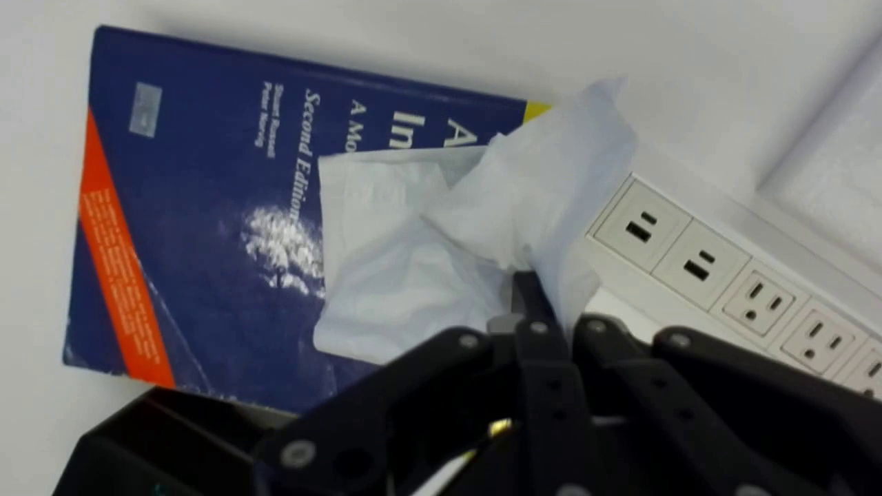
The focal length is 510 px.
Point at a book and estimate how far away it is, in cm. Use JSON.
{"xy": [216, 121], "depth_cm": 25.0}
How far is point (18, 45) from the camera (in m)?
0.297
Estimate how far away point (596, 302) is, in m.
0.288
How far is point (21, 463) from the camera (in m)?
0.346
